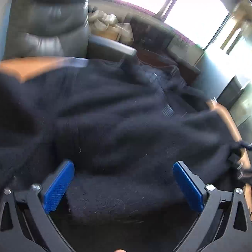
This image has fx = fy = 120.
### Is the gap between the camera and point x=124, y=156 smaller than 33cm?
yes

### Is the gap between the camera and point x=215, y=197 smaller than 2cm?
no

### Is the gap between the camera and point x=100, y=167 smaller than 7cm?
no

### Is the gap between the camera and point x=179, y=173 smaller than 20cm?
yes

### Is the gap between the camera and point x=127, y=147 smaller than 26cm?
yes

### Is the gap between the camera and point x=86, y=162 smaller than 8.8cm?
no

